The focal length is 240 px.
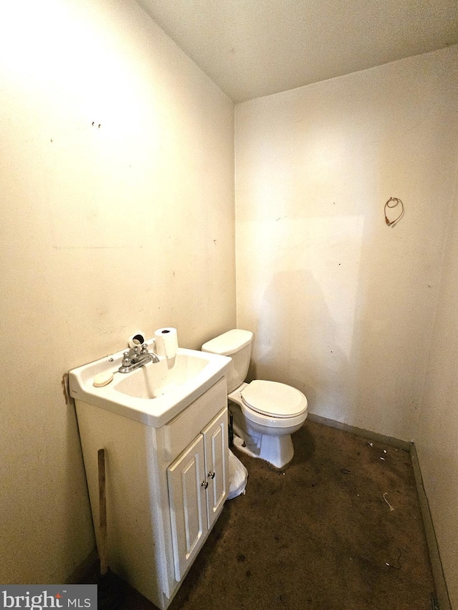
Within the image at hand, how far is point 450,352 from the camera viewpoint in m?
1.15

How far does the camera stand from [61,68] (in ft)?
2.64

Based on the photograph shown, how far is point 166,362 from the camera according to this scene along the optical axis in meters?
1.17

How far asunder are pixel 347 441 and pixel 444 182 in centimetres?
177

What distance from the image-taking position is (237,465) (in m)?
1.43

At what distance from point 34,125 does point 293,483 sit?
202 cm

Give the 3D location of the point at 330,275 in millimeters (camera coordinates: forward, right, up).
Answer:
(1701, 725, 210)

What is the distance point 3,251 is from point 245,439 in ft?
5.47

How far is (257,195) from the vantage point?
1843 mm

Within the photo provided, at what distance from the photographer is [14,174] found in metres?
0.72

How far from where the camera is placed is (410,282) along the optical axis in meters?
1.49

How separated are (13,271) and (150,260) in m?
0.55

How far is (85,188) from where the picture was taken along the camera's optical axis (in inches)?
35.9

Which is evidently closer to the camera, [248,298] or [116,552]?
[116,552]

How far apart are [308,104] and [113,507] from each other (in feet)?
7.87

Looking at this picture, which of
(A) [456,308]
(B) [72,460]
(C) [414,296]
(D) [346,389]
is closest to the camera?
(B) [72,460]

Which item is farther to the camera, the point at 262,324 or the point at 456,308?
the point at 262,324

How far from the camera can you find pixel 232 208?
74.7 inches

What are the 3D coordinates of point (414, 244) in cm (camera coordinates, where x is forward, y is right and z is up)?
(145, 112, 37)

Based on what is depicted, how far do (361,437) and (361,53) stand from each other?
2419 mm

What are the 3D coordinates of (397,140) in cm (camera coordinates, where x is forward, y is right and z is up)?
(140, 99, 97)

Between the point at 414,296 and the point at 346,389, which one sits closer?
the point at 414,296

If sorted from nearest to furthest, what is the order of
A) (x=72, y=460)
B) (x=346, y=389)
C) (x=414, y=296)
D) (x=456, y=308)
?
(x=72, y=460) → (x=456, y=308) → (x=414, y=296) → (x=346, y=389)
